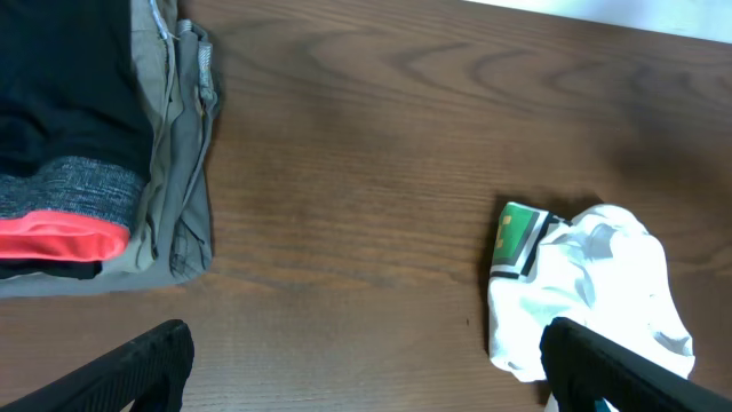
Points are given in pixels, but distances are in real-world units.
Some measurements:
distance the spot at pixel (62,263) to the spot at pixel (132,250):
1.6 inches
the spot at pixel (458,139)–the spot at pixel (678,356) distance:
11.6 inches
the spot at pixel (678,356) camera range:
13.5 inches
measured depth of the spot at pixel (34,185):
9.0 inches
depth at the spot at pixel (458,139):
16.4 inches
the spot at pixel (326,275) → the spot at pixel (443,28) length:
12.9 inches
more distant: the spot at pixel (443,28) or the spot at pixel (326,275):
the spot at pixel (443,28)
the spot at pixel (132,250) distance to camera:
10.3 inches
